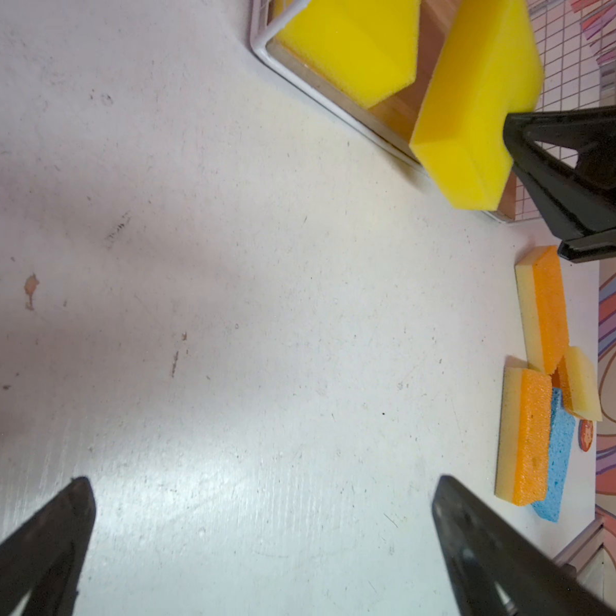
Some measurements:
Pulled directly away from the camera, would the bright yellow foam sponge seen at (487, 82) lead the way ahead of the orange sponge seen at (538, 270)?
=> no
Coming at the orange sponge seen at (538, 270) from the side opposite the gripper: is that from the left or right in the image?
=> right
Which is nearer to bumping into the top border of the picture: the bright yellow foam sponge seen at (487, 82) or the orange sponge seen at (538, 270)?
=> the bright yellow foam sponge
Swiping the orange sponge seen at (538, 270) away from the gripper: left or right, from the camera's view?
=> right
After exchanging the positions of the orange sponge seen at (538, 270) and the bright yellow foam sponge seen at (487, 82), would the camera see the bright yellow foam sponge seen at (487, 82) as the more distant of the two?
=> yes
Is the bright yellow foam sponge seen at (487, 82) more or less of a hazard to an arm working on the left side of the view than to one on the right?
=> less
